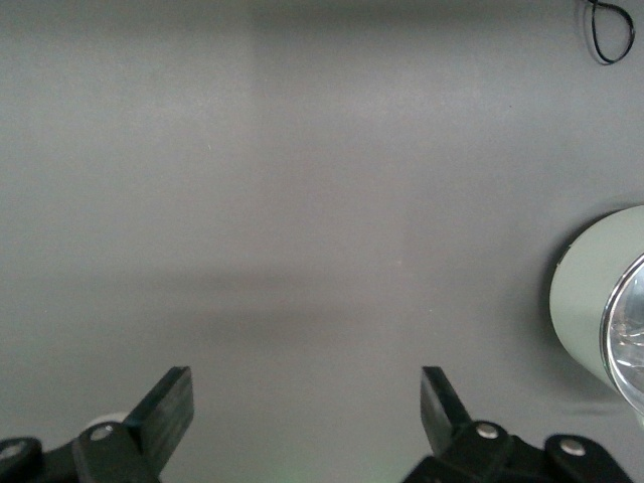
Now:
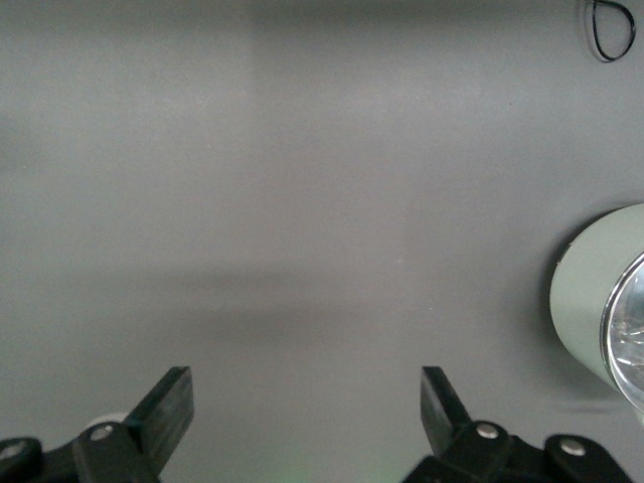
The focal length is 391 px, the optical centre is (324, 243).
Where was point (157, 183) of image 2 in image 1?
[157, 185]
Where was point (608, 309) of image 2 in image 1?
[607, 311]
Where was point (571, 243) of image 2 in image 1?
[570, 244]
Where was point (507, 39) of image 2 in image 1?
[507, 42]
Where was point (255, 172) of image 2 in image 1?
[255, 174]
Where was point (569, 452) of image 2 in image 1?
on the gripper
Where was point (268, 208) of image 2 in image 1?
[268, 210]
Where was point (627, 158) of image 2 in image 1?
[626, 160]
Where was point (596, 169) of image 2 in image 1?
[595, 171]
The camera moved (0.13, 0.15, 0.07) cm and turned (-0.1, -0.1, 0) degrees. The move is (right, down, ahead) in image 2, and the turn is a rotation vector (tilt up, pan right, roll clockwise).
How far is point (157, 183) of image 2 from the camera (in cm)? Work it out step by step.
In image 1: (157, 185)
Lens distortion: small
Corrected for the turn = (157, 185) rotated by (0.1, 0.1, 0) degrees = (158, 184)
Parallax in x = 158 - 157 = 1 px, too small to triangulate
Depth by eye ≈ 54.8 cm
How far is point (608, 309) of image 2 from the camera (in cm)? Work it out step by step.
In image 1: (607, 311)
Lens distortion: small
Corrected for the turn = (607, 311) rotated by (0.1, 0.1, 0) degrees = (608, 310)
Parallax in y = 310 - 309 = 1 px, too small to triangulate
Depth by eye ≈ 41.8 cm
